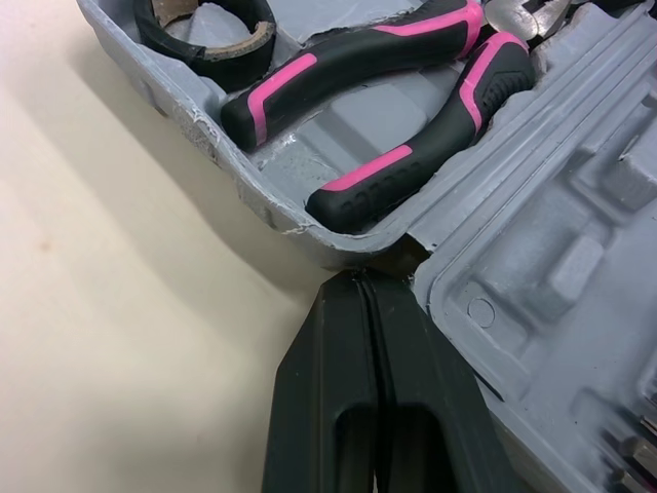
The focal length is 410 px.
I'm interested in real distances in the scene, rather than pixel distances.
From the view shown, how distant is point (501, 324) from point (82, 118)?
13.3 centimetres

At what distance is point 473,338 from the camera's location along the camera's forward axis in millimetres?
90

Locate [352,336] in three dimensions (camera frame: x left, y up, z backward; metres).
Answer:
(-0.004, -0.015, -0.068)

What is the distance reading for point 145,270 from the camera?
0.338 feet

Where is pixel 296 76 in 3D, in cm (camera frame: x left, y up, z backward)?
(0.8, 4.7, -11.0)

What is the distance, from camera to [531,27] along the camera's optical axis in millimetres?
148

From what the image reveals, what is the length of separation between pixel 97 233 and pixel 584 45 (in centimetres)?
18.2

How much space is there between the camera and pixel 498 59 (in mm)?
125

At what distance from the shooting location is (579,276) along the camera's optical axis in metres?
0.11

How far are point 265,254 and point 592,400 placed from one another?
3.50 inches

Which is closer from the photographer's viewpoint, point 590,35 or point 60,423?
point 60,423

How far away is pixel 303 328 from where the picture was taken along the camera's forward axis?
82mm

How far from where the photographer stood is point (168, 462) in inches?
3.35

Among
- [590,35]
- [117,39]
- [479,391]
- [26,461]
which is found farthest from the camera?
[590,35]

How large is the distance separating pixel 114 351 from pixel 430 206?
82mm

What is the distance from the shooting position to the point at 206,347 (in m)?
0.10

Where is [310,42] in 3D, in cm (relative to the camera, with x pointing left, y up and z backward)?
(0.5, 6.3, -12.3)

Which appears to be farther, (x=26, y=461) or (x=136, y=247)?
(x=136, y=247)

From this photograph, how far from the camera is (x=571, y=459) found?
0.290 ft

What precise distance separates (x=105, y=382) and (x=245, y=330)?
0.03 m

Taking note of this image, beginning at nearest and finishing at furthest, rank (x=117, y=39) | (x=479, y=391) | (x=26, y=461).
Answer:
1. (x=479, y=391)
2. (x=26, y=461)
3. (x=117, y=39)

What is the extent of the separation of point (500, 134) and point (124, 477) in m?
0.13
